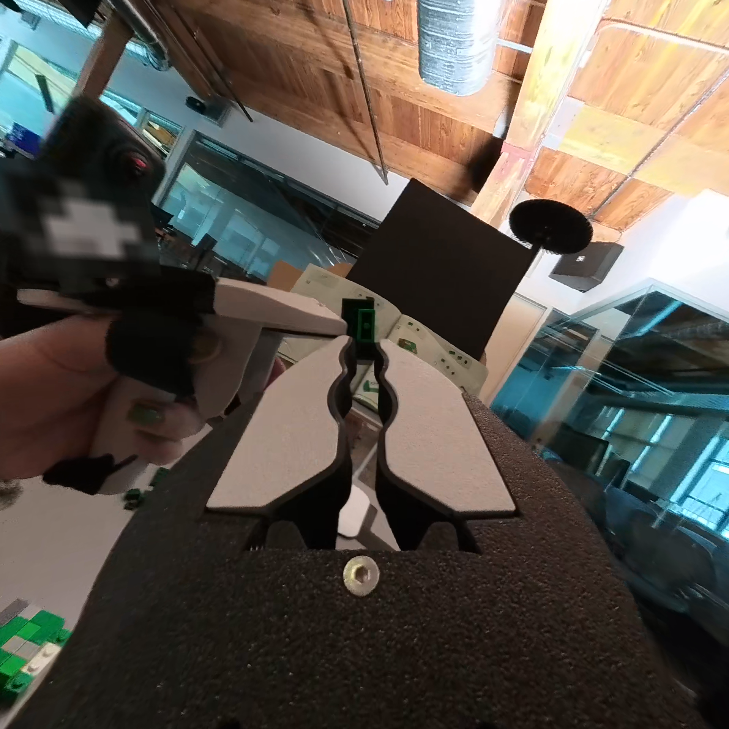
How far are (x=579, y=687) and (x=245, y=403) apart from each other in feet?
0.281

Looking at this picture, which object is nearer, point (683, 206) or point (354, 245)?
point (683, 206)

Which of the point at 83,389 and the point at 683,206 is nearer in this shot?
the point at 83,389

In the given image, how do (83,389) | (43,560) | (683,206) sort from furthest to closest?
(683,206)
(43,560)
(83,389)

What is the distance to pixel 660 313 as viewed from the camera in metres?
3.064

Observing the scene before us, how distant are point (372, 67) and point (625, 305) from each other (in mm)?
3176

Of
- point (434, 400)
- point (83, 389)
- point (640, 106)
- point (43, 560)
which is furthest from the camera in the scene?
point (640, 106)

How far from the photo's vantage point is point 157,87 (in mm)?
4935

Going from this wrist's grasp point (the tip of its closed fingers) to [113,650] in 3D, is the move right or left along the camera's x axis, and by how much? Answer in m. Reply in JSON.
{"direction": "left", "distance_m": 0.034}

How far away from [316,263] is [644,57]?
354.4cm

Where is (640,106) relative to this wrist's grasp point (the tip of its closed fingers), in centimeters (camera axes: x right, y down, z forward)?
(202.3, -188.5, 210.0)

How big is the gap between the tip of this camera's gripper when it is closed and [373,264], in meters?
0.452

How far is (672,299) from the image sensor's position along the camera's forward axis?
2.939 metres

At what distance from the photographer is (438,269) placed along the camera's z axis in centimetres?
57.6

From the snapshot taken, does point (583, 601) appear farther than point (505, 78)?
No

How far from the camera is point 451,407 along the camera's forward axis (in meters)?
0.089

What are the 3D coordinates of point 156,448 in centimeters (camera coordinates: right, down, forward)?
(-10.1, 4.1, 14.9)

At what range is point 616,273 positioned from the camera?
2934 mm

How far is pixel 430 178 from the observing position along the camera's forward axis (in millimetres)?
3905

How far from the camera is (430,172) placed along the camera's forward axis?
12.806ft

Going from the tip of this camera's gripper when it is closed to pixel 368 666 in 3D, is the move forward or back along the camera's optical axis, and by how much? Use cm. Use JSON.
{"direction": "back", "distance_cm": 10.3}

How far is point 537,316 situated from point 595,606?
4.213m

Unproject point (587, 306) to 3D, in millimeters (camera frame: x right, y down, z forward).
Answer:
(2291, -590, 3136)

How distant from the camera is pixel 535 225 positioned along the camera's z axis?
1564mm

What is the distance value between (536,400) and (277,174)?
4.769 m

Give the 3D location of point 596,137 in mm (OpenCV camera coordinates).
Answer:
(1820, -1781, 2397)

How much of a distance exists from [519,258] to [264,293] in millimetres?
623
